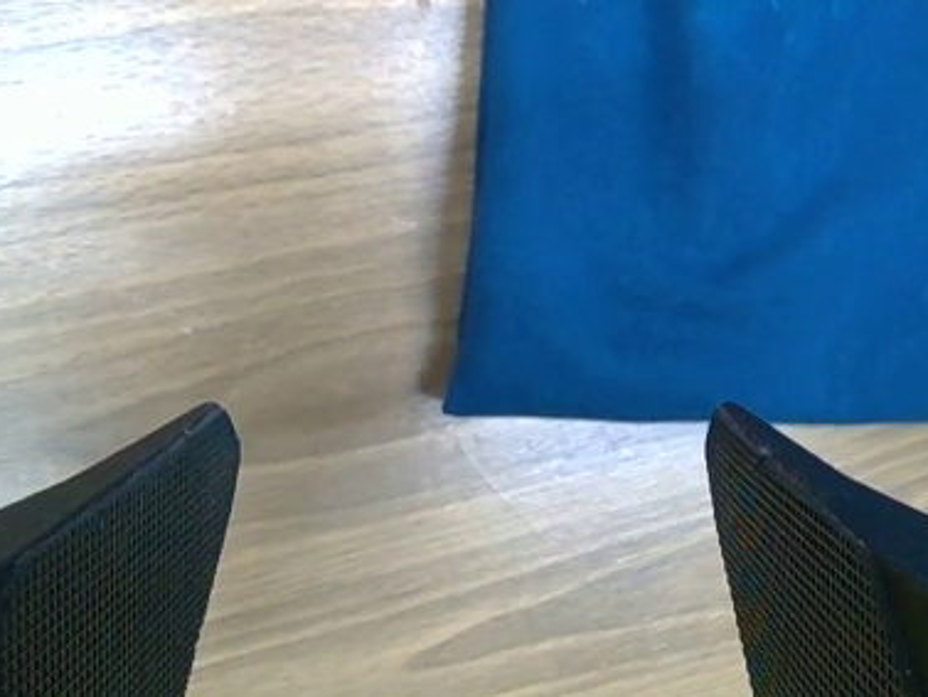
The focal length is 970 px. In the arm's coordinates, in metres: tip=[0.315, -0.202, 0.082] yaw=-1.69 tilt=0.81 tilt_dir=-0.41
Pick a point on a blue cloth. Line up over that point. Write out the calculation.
Blue cloth: at (884, 25)
Where the gripper would land: (390, 359)
Error right in the image ≈ 0.115 m
Error up in the image ≈ 0.075 m
Image right, in the arm's axes = (cos(yaw), sin(yaw)) = (cos(-1.69), sin(-1.69)) = (-0.119, -0.993)
Image up, in the arm's axes = (-sin(yaw), cos(yaw)) = (0.993, -0.119)
Move = error right × image right + error up × image up = 0.115 × (-0.119, -0.993) + 0.075 × (0.993, -0.119) = (0.061, -0.123) m
Goal = tip + move = (0.315, -0.202) + (0.061, -0.123) = (0.376, -0.325) m
Distance to move = √(0.061² + (-0.123)²) = 0.137 m
Lined up before the move (within 0.02 m)? 0.137 ≥ 0.02, so no
